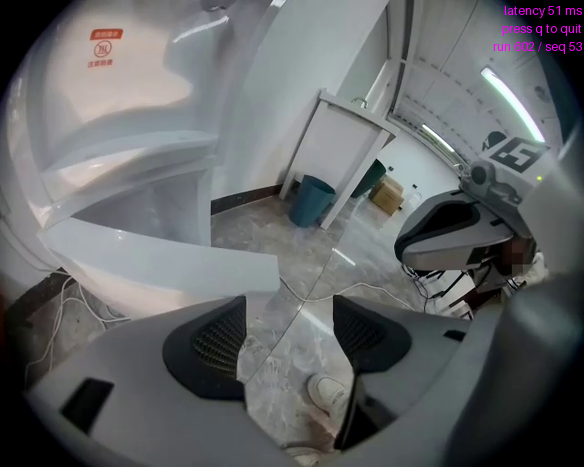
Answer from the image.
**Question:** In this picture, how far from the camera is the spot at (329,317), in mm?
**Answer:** ~520 millimeters.

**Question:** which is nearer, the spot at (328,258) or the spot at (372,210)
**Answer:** The spot at (328,258).

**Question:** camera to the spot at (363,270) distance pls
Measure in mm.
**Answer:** ~853 millimeters.

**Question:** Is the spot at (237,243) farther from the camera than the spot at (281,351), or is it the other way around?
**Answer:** The spot at (237,243).

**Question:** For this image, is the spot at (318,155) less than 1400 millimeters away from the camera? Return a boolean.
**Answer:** True

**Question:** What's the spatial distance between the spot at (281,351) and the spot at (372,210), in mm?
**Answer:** ~2436 millimeters.

